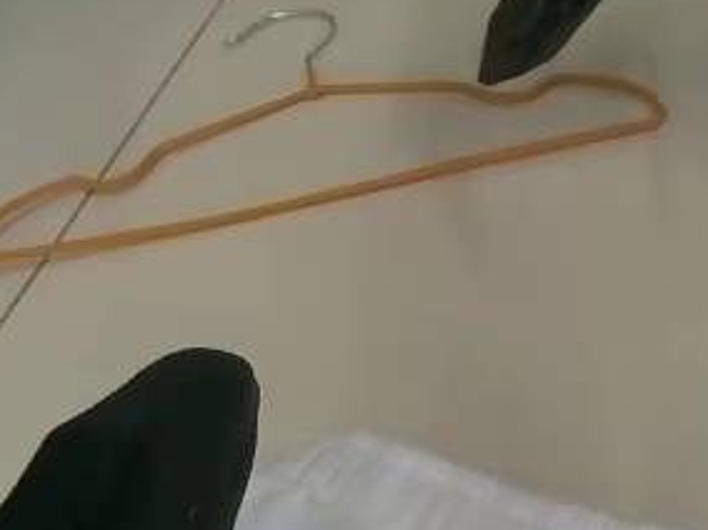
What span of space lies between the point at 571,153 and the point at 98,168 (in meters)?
0.213

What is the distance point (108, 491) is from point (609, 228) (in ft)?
0.952

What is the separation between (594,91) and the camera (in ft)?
1.334

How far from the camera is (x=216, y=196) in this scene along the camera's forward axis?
0.420m

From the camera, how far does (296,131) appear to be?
443mm

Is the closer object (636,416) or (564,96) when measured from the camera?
(636,416)

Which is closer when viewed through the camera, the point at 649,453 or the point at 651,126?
the point at 649,453

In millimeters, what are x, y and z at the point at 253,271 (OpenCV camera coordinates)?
(-36, 3, 374)

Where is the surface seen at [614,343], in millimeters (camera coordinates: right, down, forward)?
(79, 24, 296)

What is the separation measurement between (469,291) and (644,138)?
0.102 m

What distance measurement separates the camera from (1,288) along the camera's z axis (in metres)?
0.408

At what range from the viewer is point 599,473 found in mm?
259

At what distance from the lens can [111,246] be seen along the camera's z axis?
412mm

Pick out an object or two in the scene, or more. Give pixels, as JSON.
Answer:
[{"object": "wire hanger", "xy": [348, 163]}]

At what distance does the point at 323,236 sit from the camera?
1.243 feet

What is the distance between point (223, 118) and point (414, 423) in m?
0.224

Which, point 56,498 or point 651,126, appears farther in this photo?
point 651,126

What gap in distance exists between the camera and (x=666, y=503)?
0.245m
